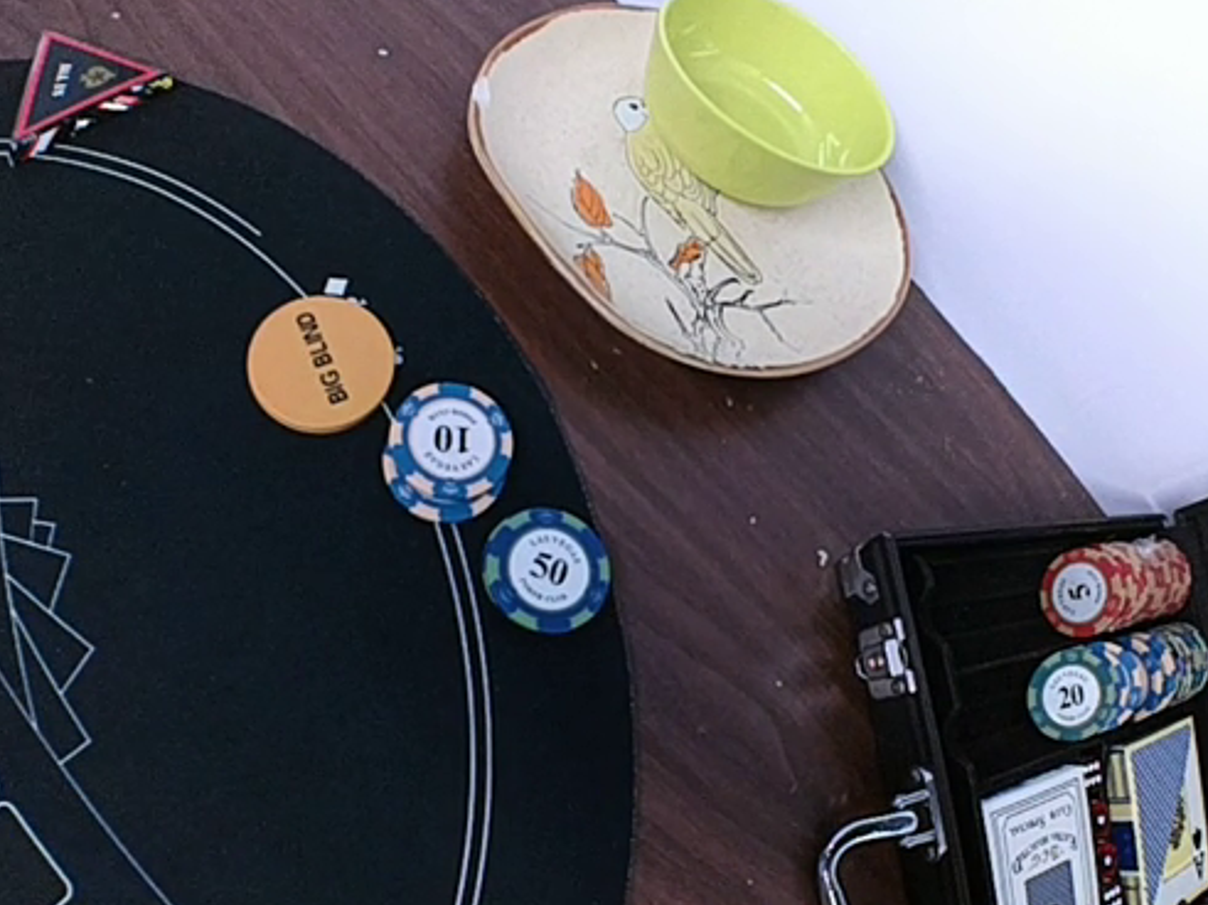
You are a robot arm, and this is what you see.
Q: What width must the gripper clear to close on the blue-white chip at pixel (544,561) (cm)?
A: About 4.1 cm
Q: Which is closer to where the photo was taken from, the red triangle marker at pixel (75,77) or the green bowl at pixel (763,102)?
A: The red triangle marker
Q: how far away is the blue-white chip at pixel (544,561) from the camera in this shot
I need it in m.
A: About 0.257 m
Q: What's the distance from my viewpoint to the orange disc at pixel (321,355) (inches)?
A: About 9.6 in
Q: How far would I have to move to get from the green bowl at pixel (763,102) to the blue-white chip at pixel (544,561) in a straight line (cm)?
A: About 24.0 cm
